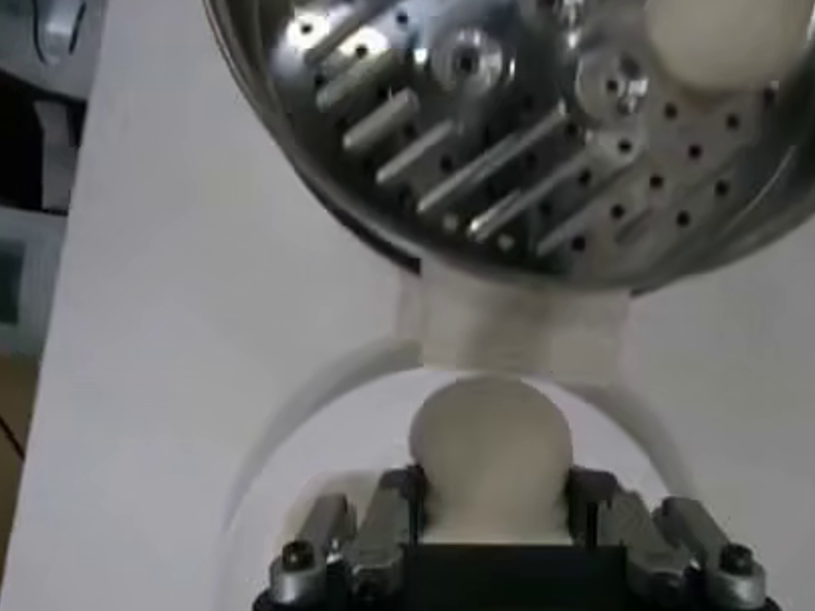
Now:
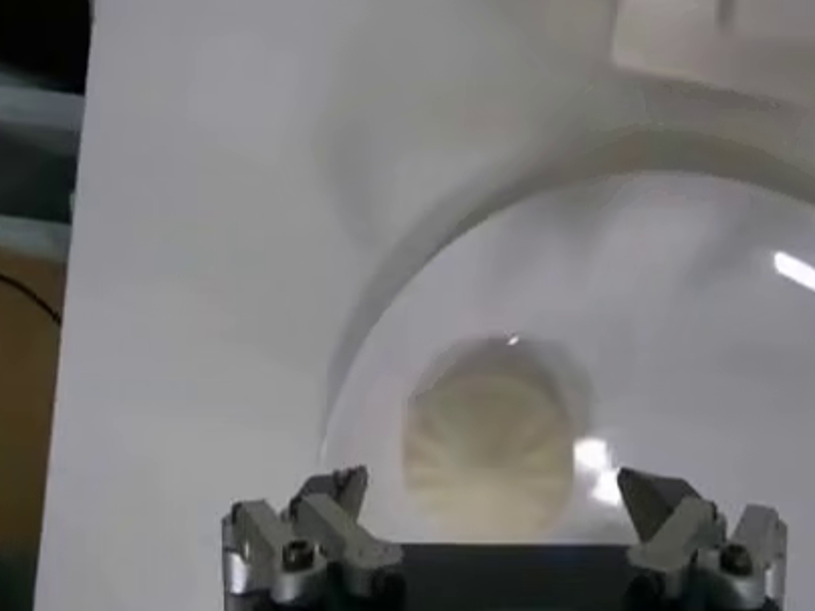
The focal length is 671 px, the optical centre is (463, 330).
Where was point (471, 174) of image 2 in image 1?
[340, 351]
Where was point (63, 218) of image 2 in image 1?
[5, 317]
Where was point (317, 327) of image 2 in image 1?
[224, 460]
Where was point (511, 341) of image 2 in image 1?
[365, 473]
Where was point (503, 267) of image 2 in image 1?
[359, 421]
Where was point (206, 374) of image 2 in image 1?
[137, 494]
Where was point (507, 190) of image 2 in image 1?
[366, 363]
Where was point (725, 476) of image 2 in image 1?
hidden
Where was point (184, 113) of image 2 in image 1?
[130, 300]
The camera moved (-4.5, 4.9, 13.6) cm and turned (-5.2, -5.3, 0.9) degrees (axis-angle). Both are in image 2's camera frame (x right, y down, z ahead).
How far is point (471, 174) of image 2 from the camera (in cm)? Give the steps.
Same point in image 1: (340, 351)
Lens distortion: small
Corrected for the turn = (340, 351) rotated by (5.2, 5.3, -0.9) degrees = (403, 292)
Parallax in y = 292 − 174 = 118 px
Pixels from centre = 292 − 330 = -38 px
Depth = (focal length × move down − pixels from centre × move ahead) / parallax = (671 × 4.9 − (-38) × 13.6) / 118 = (3287.9 − (-516.8)) / 118 = 3804.7 / 118 = 32.2 cm
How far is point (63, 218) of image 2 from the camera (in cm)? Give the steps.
Same point in image 1: (5, 317)
Lens distortion: small
Corrected for the turn = (5, 317) rotated by (5.2, 5.3, -0.9) degrees = (88, 265)
Parallax in y = 265 − 218 = 47 px
Pixels from centre = 265 − 330 = -65 px
Depth = (focal length × move down − pixels from centre × move ahead) / parallax = (671 × 4.9 − (-65) × 13.6) / 47 = (3287.9 − (-884)) / 47 = 4171.9 / 47 = 88.8 cm
